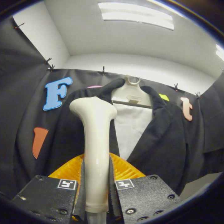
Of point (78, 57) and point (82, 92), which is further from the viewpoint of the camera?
point (78, 57)

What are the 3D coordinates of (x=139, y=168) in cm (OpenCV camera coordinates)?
(6.2, 13.2, 16.8)

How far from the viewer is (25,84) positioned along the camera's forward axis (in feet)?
1.703

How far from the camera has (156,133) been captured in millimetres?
206

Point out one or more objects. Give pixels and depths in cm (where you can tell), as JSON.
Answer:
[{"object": "white hanger", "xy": [130, 93]}, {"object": "cream-white garment steamer", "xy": [96, 146], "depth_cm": 11.4}, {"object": "white panel", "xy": [131, 127], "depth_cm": 22.7}, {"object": "black jacket", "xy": [164, 140], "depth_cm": 20.9}]

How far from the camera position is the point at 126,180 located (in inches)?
2.56

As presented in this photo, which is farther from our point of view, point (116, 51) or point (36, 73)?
point (116, 51)

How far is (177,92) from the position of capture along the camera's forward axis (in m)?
0.913

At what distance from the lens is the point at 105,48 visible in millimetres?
1463

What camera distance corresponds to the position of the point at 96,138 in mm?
120

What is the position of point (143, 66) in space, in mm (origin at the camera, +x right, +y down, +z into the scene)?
(477, -755, 1284)

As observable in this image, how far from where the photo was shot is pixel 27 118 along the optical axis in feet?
1.726

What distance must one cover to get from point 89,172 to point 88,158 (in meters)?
0.020

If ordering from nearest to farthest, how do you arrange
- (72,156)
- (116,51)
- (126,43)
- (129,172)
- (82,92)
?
(129,172) → (72,156) → (82,92) → (126,43) → (116,51)

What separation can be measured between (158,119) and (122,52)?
70.87 inches

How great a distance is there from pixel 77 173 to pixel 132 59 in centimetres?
173.6

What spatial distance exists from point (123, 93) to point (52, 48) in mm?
1610

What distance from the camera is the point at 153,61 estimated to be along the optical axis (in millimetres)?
1369
